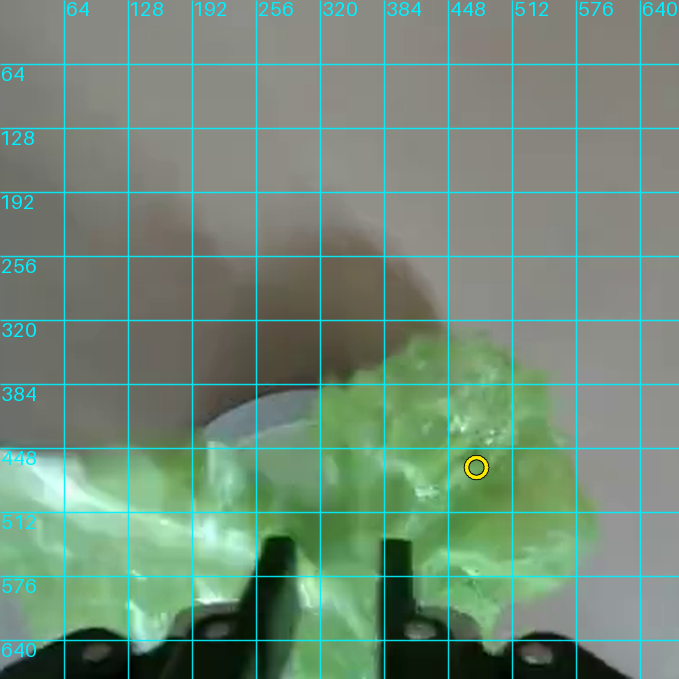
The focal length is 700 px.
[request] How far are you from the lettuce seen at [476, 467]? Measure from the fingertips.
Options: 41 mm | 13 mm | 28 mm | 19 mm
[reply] 41 mm
